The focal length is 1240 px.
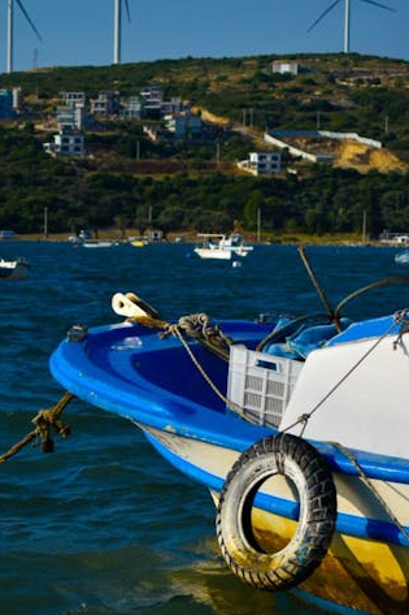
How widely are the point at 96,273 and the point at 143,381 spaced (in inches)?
2095

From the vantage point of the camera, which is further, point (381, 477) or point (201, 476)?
point (201, 476)

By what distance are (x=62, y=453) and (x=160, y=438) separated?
437 cm

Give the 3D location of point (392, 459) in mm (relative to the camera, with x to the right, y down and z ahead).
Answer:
(1124, 907, 7385)

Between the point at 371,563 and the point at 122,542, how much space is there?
9.74 feet

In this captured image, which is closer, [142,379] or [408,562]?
[408,562]

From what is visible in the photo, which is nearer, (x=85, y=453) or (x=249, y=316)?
(x=85, y=453)

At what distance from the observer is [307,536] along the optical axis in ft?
24.0

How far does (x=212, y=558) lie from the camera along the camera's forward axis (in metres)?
9.82

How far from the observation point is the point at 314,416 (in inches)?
316

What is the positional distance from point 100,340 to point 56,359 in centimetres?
87

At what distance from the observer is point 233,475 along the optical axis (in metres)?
7.86

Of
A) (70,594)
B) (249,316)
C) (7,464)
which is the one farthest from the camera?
(249,316)

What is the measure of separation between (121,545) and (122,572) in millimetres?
701

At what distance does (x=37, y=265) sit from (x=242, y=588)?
65.1 m

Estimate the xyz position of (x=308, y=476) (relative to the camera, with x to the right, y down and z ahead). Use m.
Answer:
(0.61, 1.00, 7.32)

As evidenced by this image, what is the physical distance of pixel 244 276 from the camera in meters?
64.8

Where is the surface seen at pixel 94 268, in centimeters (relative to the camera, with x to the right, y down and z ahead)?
(-628, -222, 7048)

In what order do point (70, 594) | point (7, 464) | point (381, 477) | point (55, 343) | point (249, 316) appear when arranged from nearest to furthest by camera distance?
point (381, 477) < point (70, 594) < point (7, 464) < point (55, 343) < point (249, 316)

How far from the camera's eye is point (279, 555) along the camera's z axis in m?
7.51

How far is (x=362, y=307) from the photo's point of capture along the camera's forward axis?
32341 mm

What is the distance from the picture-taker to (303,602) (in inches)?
339

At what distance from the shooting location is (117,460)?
13.2m
